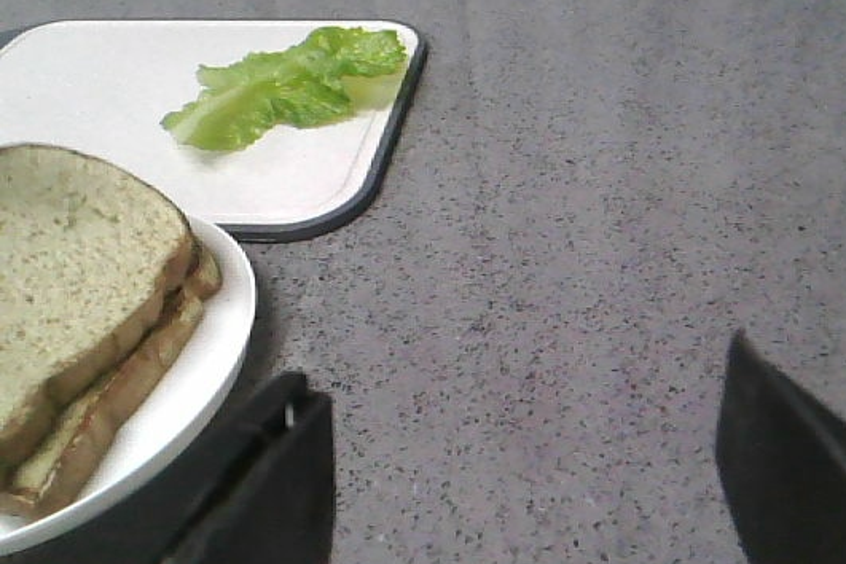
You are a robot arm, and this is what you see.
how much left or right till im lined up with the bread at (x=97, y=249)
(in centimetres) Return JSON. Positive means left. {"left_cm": 17.4}
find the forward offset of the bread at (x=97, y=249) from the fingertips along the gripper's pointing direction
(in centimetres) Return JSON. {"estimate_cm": 20.3}
